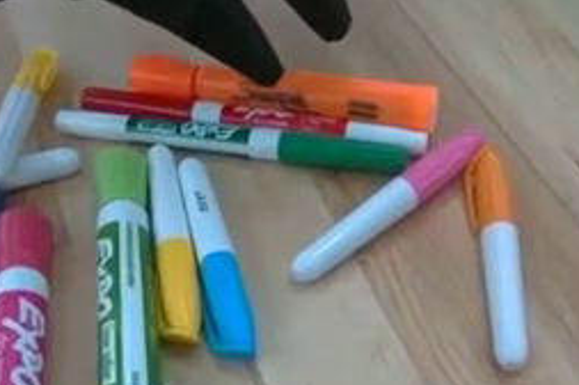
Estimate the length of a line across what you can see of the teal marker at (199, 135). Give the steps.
Real size ≈ 13.7 cm
Edge pixels: (56, 117), (405, 162)
Size in the image = √((405 - 56)² + (162 - 117)²) = 352 px
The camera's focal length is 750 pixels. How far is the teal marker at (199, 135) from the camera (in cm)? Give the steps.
Depth = focal length · real size / size in the image = 750 · 13.7 / 352 = 29.2 cm
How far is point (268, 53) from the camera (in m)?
0.254
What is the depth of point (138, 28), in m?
0.330
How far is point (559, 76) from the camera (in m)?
0.305
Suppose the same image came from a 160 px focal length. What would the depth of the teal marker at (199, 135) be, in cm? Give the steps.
Depth = focal length · real size / size in the image = 160 · 13.7 / 352 = 6.2 cm
